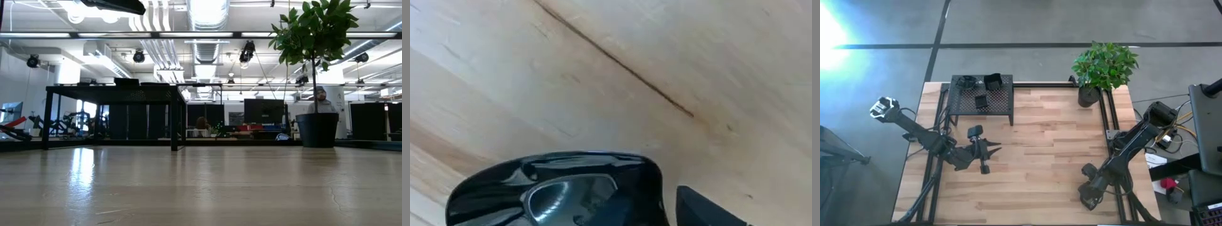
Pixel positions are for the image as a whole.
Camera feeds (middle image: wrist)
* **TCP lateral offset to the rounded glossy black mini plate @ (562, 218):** Left 3.3 cm
